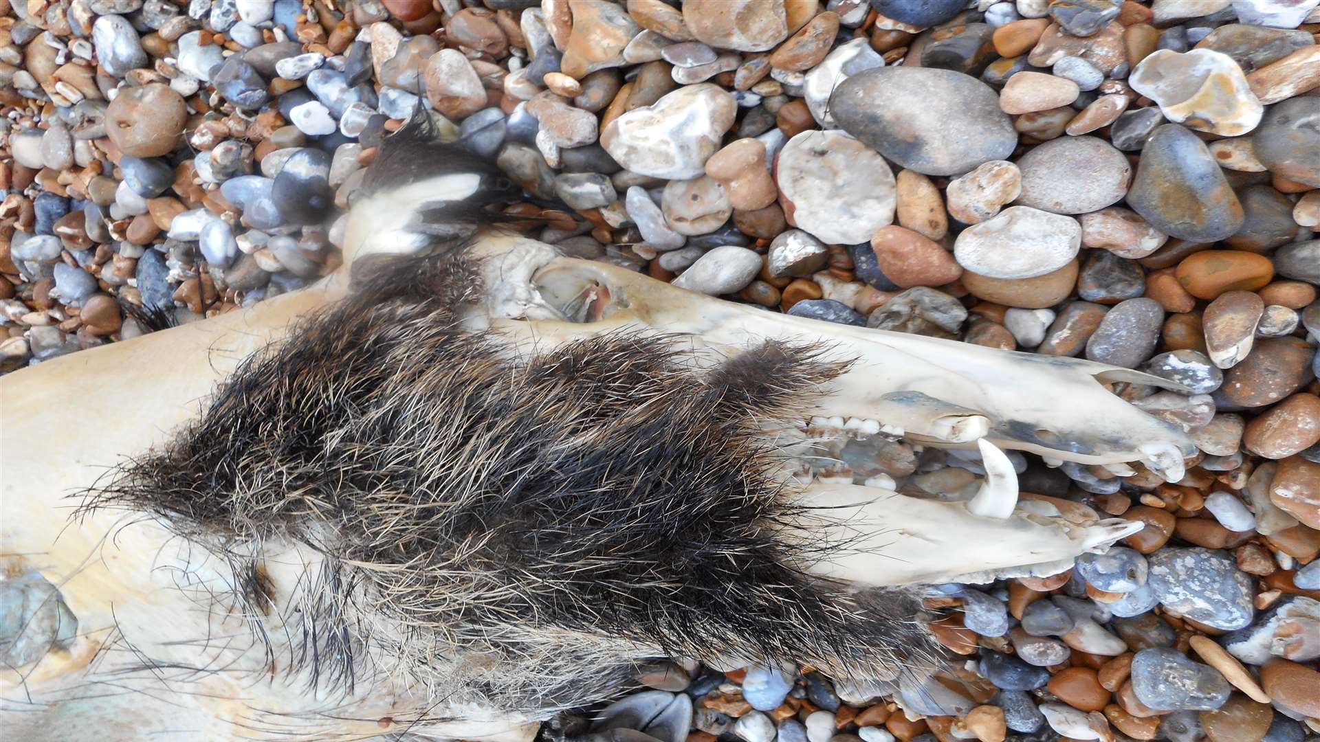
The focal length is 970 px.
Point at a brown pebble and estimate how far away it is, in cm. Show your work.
Position in the image: (1024, 288)
Endpoints: (968, 289), (1076, 284)
Span in the image = sqrt((1076 - 968)**2 + (289 - 284)**2) = 108 px
True span ~ 1.9 cm
Depth = focal length * true span / span in the image = 970 * 1.9 / 108 = 17.1 cm
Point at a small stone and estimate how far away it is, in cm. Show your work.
Position in the image: (924, 117)
Endpoints: (830, 97), (1017, 139)
Span in the image = sqrt((1017 - 830)**2 + (139 - 97)**2) = 192 px
True span ~ 3.3 cm
Depth = focal length * true span / span in the image = 970 * 3.3 / 192 = 16.7 cm
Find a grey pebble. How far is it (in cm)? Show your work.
Position in the image: (1127, 333)
Endpoints: (1090, 359), (1159, 305)
Span in the image = sqrt((1159 - 1090)**2 + (359 - 305)**2) = 88 px
True span ~ 1.5 cm
Depth = focal length * true span / span in the image = 970 * 1.5 / 88 = 16.5 cm
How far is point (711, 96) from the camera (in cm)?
18.0
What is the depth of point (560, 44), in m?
0.19
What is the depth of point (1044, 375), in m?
0.15
